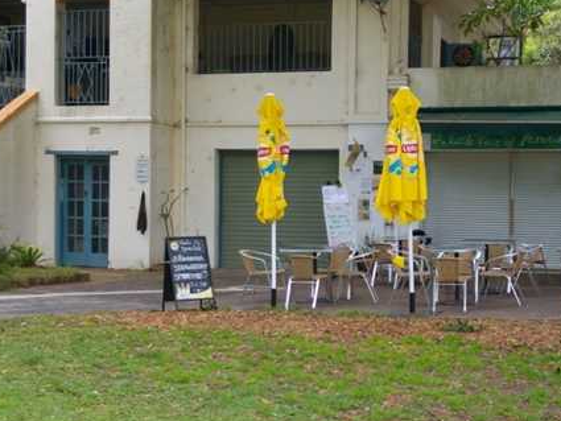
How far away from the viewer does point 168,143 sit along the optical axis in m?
20.2

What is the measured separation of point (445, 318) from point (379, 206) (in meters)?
1.59

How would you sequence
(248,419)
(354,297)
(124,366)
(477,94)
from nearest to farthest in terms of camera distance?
(248,419) → (124,366) → (354,297) → (477,94)

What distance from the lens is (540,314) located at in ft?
41.2

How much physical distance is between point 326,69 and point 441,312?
7.80 meters

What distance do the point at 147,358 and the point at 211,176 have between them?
11.0 m

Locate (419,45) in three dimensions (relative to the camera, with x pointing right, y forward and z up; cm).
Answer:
(270, 2086, 320)

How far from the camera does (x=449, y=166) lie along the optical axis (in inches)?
745

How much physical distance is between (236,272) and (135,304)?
5.48 meters

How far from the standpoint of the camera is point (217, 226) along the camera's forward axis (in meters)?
20.1

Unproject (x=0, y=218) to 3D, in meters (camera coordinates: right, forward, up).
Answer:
(-4.96, 19.59, -0.16)

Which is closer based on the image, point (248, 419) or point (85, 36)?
point (248, 419)

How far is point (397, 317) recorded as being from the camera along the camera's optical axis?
1199 centimetres

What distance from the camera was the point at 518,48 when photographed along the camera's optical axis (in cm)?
2211

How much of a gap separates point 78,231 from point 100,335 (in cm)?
1035

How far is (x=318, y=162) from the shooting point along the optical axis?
64.2 ft

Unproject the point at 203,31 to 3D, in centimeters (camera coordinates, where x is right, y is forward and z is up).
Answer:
(-145, 2111, 344)

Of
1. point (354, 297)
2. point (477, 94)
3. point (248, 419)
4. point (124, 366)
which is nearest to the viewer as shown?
point (248, 419)

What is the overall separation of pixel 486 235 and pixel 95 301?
749cm

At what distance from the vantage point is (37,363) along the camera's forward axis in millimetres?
9077

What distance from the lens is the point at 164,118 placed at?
20.1 m

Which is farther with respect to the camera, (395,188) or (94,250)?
(94,250)

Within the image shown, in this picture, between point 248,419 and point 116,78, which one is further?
point 116,78
